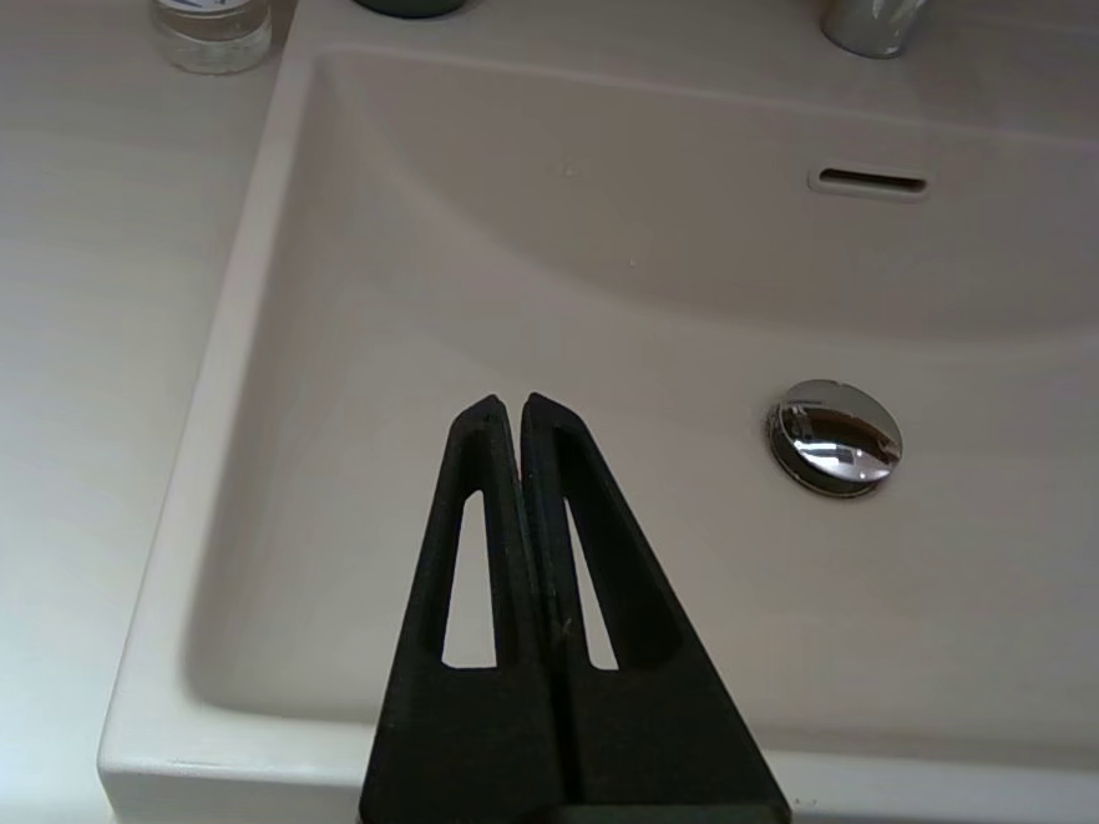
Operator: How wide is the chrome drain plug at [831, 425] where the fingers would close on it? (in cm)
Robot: 6.8 cm, roughly.
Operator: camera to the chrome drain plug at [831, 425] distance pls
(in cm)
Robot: Close to 43.6 cm.
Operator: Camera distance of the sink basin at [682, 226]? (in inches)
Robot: 17.4 in from the camera.
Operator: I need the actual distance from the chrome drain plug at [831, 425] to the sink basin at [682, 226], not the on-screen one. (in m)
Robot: I get 0.135 m.
